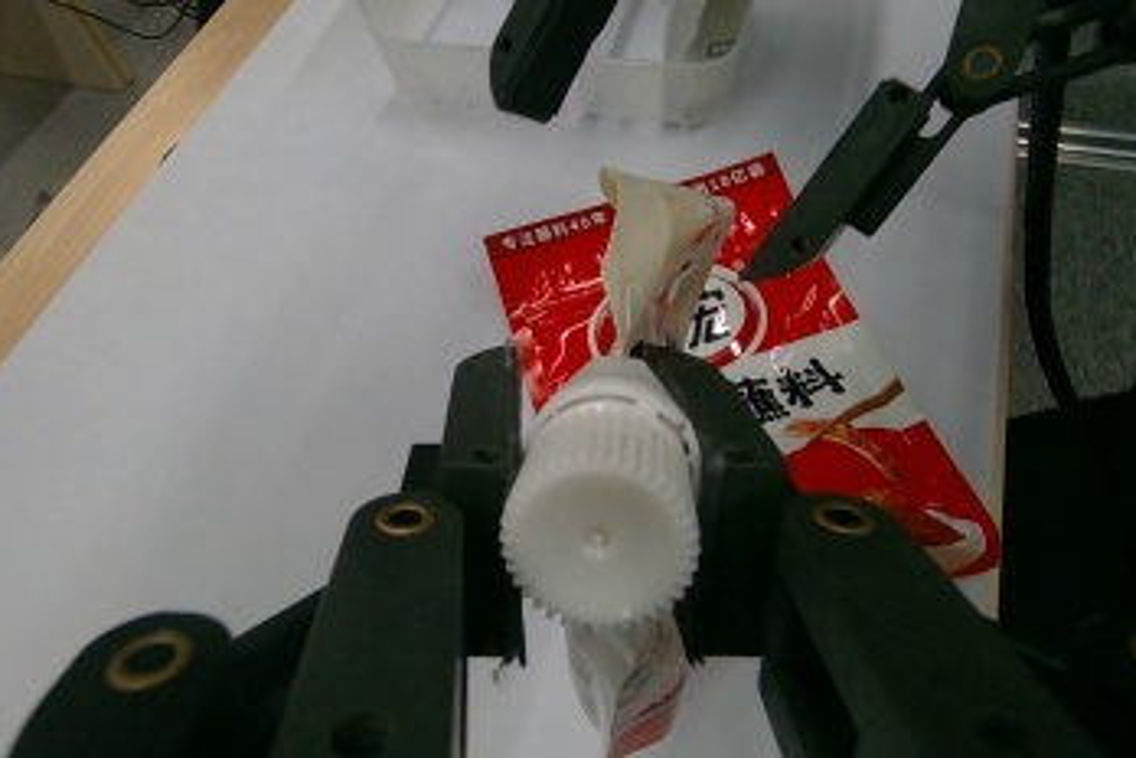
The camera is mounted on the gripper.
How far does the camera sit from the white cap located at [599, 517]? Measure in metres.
approx. 0.074 metres

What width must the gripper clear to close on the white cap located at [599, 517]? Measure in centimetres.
approx. 1.9 centimetres

